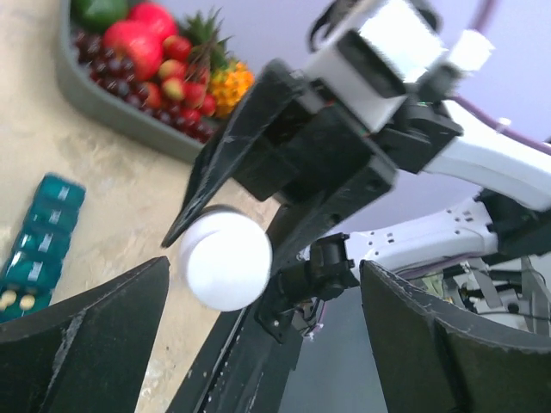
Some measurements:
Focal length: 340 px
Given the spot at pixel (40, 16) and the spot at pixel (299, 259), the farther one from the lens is the spot at pixel (299, 259).
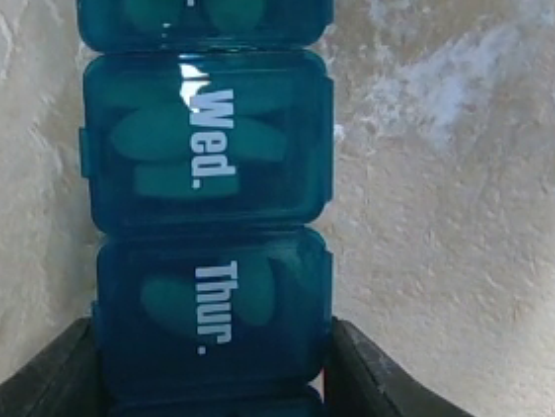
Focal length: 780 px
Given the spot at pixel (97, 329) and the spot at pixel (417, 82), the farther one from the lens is the spot at pixel (417, 82).
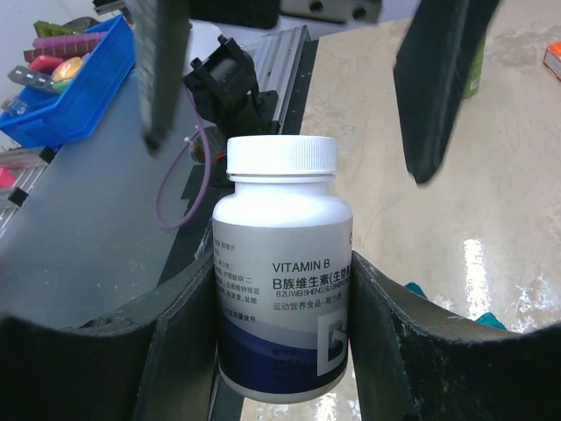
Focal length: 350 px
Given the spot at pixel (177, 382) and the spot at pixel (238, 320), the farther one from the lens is the spot at pixel (238, 320).
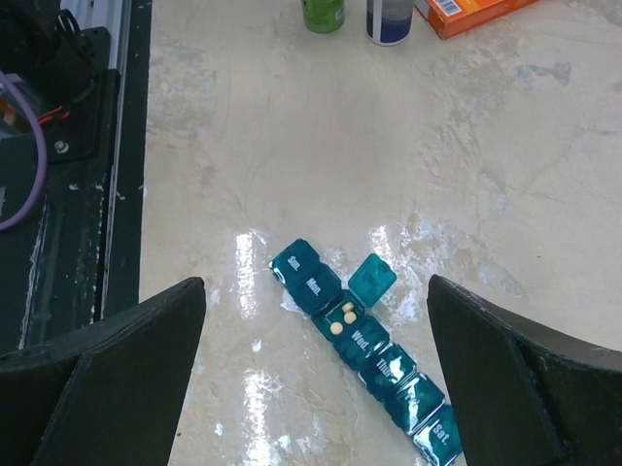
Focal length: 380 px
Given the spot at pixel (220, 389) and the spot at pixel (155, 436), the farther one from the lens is the spot at pixel (220, 389).
